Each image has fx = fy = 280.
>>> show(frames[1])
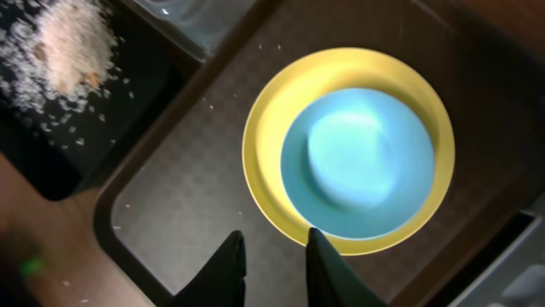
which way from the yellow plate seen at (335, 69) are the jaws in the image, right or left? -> left
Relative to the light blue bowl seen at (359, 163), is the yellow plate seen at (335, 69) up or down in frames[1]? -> up
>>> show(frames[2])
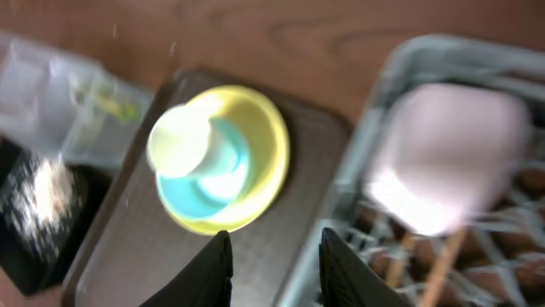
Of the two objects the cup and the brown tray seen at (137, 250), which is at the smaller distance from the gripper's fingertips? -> the cup
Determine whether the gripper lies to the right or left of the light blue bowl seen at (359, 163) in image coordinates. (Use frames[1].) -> left
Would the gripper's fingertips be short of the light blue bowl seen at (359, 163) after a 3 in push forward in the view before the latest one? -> yep
